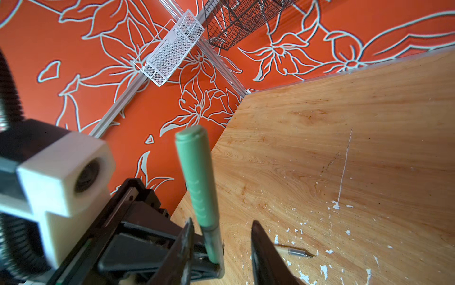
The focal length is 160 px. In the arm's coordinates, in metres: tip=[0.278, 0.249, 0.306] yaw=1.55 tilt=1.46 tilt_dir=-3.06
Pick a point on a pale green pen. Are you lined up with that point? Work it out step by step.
Pale green pen: pixel (192, 139)
Where the gripper would land if lowered vertically: (220, 229)
Error right in the picture: about 0.034 m (as if seen from straight overhead; perspective puts the point's pixel left of the landing spot)
Error up in the picture: about 0.001 m
Picture right, in the arm's axes = (cos(yaw), sin(yaw)) = (cos(1.55), sin(1.55)) = (0.021, 1.000)
Picture up, in the arm's axes = (-sin(yaw), cos(yaw)) = (-1.000, 0.021)
Move = error right * picture right + error up * picture up = 0.034 * (0.021, 1.000) + 0.001 * (-1.000, 0.021) = (0.000, 0.034) m
New position = tip + move = (0.278, 0.249) + (0.000, 0.034) = (0.278, 0.283) m
Distance to move = sqrt(0.000^2 + 0.034^2) = 0.034 m
Lined up (within 0.02 m)? 0.034 >= 0.02, so no
